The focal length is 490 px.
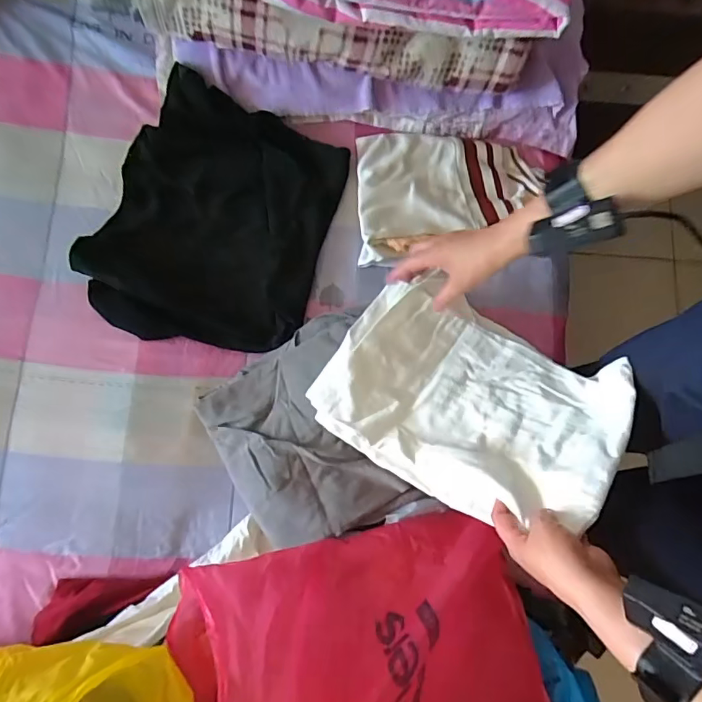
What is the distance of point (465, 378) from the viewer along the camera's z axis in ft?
2.114

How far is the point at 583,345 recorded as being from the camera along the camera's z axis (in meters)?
0.784

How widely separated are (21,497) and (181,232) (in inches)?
16.81

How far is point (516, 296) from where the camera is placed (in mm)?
773

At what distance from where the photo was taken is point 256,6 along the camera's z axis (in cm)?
63.6

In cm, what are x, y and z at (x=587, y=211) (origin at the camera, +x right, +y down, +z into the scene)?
(18.8, -11.0, 38.8)

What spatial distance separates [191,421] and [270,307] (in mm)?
200

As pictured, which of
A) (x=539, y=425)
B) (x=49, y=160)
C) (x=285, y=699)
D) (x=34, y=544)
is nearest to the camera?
(x=285, y=699)

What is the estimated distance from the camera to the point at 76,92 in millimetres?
775

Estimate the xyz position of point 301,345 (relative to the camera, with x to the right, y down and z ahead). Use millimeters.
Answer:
(-68, -7, 677)

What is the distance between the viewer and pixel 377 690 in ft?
1.504

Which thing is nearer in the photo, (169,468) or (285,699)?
(285,699)

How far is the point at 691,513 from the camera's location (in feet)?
1.738

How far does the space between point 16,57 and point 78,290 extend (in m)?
0.423

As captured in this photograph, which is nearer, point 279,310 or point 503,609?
point 503,609

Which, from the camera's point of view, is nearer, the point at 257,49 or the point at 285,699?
the point at 285,699

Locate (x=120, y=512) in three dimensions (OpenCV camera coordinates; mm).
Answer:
(-310, 217, 658)

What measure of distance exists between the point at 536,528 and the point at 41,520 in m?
0.618

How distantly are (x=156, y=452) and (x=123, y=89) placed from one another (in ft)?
1.884

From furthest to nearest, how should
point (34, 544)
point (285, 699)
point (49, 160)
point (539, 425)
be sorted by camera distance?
point (49, 160) → point (34, 544) → point (539, 425) → point (285, 699)

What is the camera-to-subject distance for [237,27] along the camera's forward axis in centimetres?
66.6

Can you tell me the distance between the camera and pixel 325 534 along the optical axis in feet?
1.975

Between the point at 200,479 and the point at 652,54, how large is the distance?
3.855 ft
